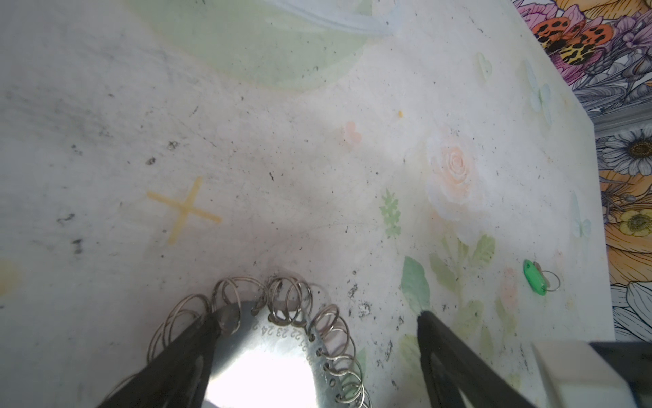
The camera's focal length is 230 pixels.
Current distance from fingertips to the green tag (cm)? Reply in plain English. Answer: It measures 33.7 cm.
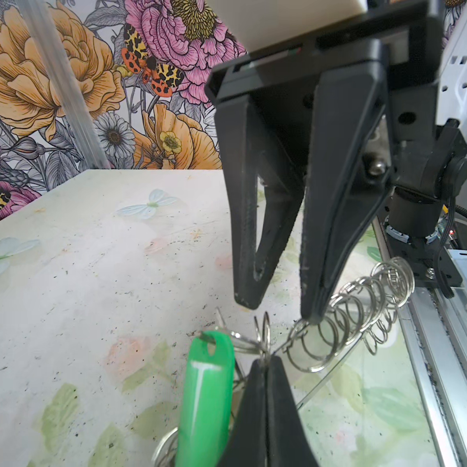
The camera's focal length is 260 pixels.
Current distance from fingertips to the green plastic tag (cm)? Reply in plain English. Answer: It measures 2.3 cm.
